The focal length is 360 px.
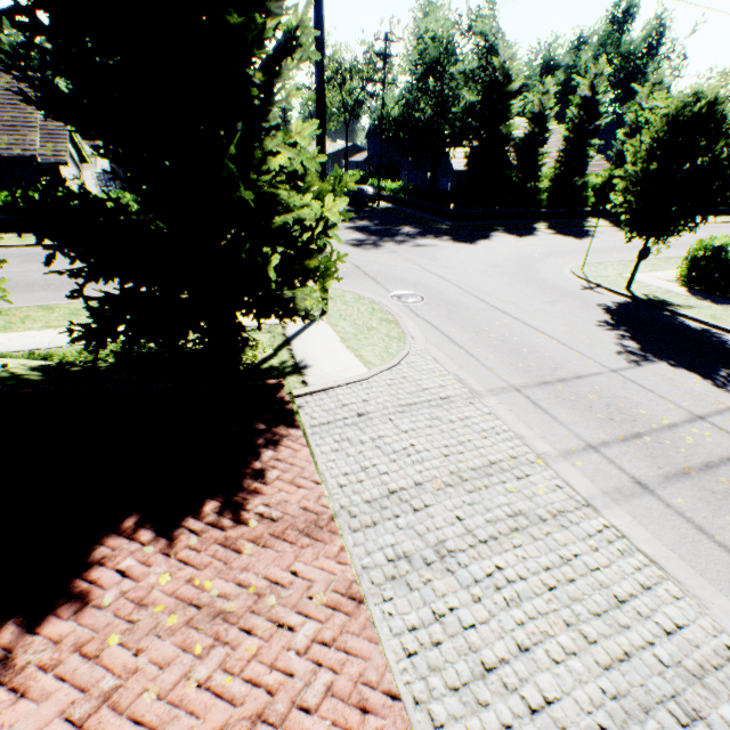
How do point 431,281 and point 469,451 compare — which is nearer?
point 469,451

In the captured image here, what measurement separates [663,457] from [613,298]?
29.7 ft

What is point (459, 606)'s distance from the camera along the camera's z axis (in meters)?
3.76

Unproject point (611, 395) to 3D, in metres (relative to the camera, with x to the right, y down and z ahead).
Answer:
(4.99, 0.61, 7.37)

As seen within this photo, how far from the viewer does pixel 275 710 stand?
2.92 m

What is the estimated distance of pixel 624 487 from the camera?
5.25 meters

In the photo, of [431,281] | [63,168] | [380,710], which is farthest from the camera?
[63,168]

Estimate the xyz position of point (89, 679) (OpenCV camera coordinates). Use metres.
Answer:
(-2.18, 2.48, 2.88)

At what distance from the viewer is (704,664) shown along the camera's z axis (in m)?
3.37

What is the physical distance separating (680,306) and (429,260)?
9272 mm

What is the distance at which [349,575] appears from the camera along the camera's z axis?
159 inches

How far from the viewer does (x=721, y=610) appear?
150 inches

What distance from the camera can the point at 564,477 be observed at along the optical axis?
17.6ft

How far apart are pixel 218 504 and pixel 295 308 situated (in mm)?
3496

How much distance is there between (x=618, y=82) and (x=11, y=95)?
85.6m

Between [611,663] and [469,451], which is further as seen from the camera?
[469,451]

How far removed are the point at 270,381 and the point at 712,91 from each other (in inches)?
579

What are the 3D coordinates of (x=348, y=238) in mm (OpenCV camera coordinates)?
(-929, -7079, 20500)

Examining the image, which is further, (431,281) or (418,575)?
(431,281)

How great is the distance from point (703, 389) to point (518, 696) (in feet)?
25.5

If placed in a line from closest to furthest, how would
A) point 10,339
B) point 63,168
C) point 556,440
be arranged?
1. point 556,440
2. point 10,339
3. point 63,168

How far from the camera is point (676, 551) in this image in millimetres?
4398

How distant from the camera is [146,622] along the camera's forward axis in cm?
329
